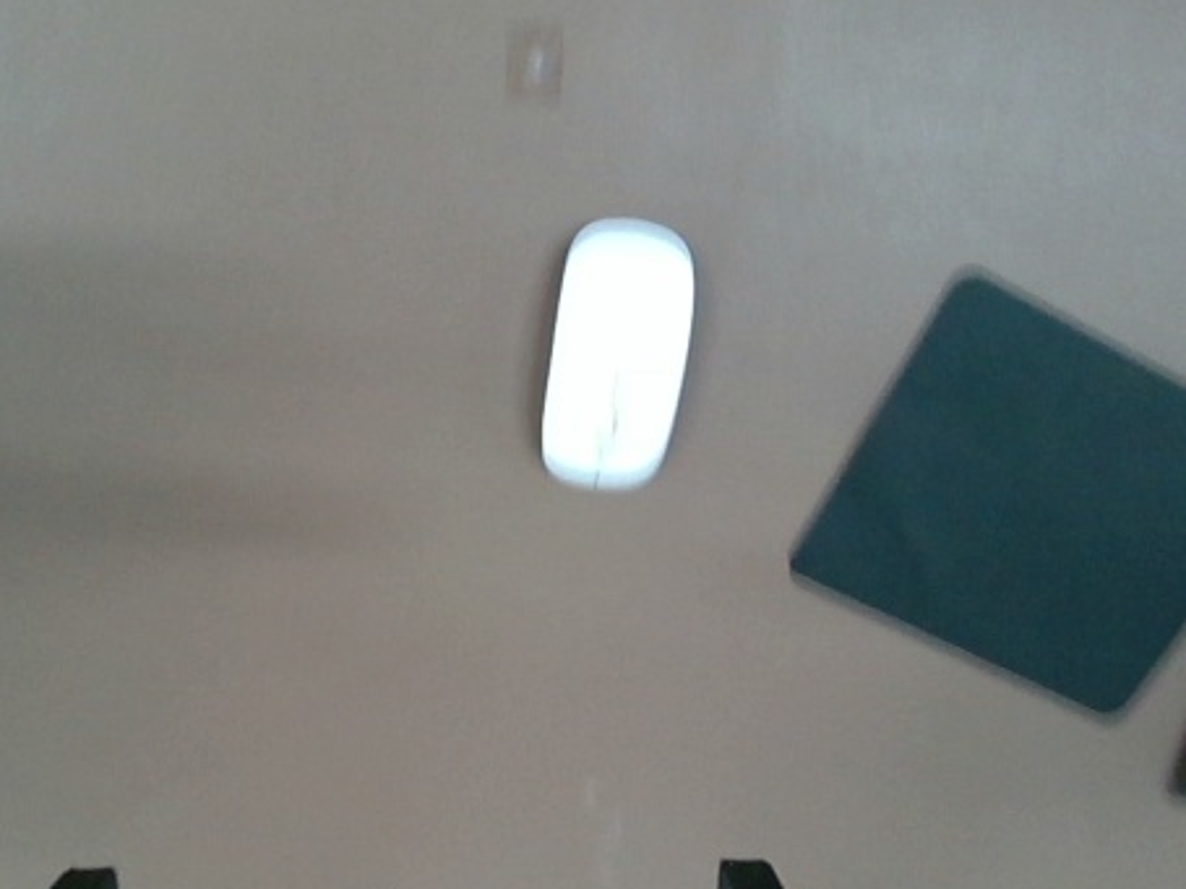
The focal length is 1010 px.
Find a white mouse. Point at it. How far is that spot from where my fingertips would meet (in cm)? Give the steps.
Where the fingertips would meet: at (424, 883), depth ≈ 16.4 cm
White mouse: at (626, 288), depth ≈ 42.9 cm
Forward = object depth − fingertip depth = 42.9 − 16.4 = 26.5 cm
Right of the fingertips ≈ 6.9 cm
Down from the fingertips ≈ -15.3 cm
Straight-line distance = √(forward² + right² + down²) = √(26.5² + 6.9² + (-15.3)²) = 31.4 cm
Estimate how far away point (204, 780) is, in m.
0.512
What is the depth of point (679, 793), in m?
0.527
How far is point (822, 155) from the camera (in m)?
0.431
